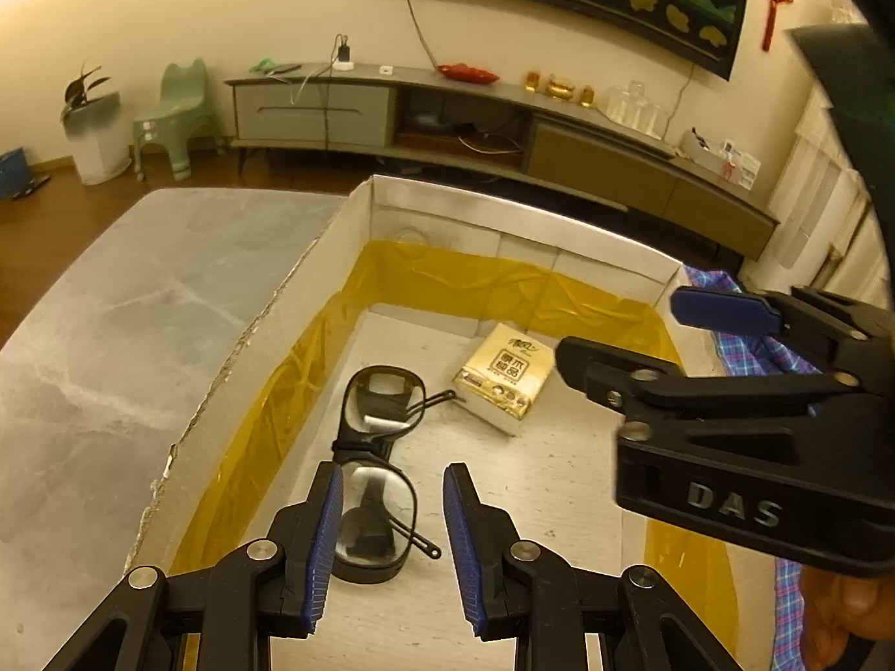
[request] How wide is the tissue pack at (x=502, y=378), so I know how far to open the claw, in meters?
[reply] 0.055 m
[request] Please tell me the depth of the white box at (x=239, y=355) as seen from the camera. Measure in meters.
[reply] 0.139 m
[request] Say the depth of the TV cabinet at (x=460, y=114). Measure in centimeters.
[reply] 135.3 cm
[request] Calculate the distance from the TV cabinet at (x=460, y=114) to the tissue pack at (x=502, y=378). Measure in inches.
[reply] 59.6 in
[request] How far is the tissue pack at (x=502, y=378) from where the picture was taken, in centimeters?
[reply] 26.4 cm
